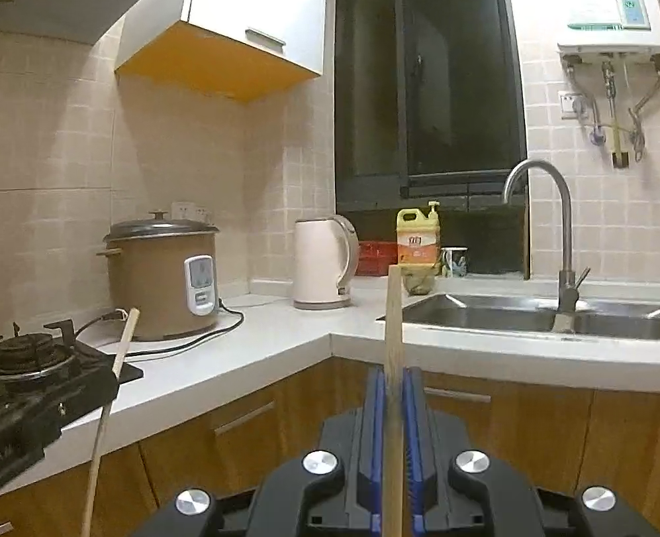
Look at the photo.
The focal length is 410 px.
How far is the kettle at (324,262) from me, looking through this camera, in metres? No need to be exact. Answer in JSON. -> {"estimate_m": 1.06}
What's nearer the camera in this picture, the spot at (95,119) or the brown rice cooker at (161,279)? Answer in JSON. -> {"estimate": "brown rice cooker at (161,279)"}
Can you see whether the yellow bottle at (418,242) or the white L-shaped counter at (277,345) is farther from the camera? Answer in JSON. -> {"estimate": "yellow bottle"}
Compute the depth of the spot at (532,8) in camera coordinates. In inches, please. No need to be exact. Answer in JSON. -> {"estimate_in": 40}
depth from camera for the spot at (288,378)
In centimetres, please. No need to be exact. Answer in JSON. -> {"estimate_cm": 73}
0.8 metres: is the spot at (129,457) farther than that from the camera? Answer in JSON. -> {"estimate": false}
